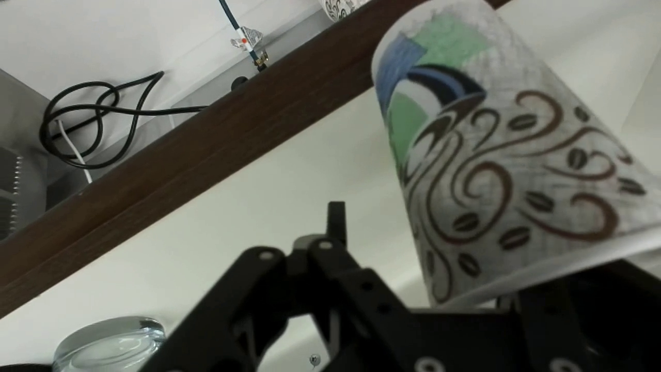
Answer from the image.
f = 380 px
1. Which is the far one, the spot at (204, 92) or the spot at (595, 47)?
For the spot at (204, 92) versus the spot at (595, 47), the deeper object is the spot at (204, 92).
2. Distance from camera to the spot at (203, 119) minus distance to the spot at (545, 303): what is it?
The depth of the spot at (203, 119) exceeds that of the spot at (545, 303) by 0.131 m.
3. Which is the more faraway one, the spot at (38, 224) or the spot at (581, 352)?
Between the spot at (581, 352) and the spot at (38, 224), the one that lies farther from the camera is the spot at (38, 224).
